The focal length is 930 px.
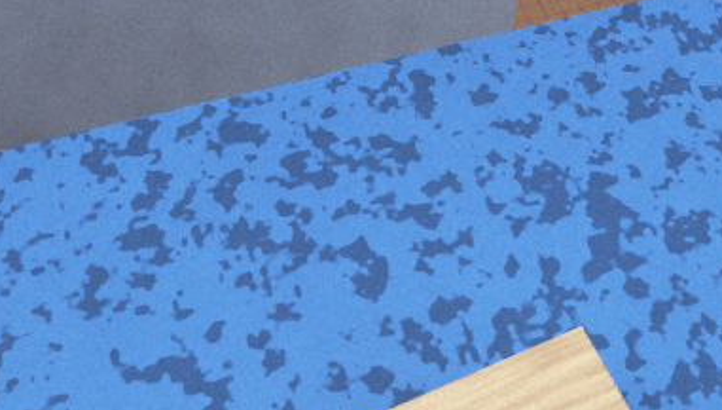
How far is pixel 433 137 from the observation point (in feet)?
1.041

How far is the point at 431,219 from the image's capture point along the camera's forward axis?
0.302 m

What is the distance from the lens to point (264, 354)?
0.921 feet

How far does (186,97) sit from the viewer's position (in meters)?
0.878

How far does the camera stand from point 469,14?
0.885 meters

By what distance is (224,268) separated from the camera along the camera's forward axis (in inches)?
11.63
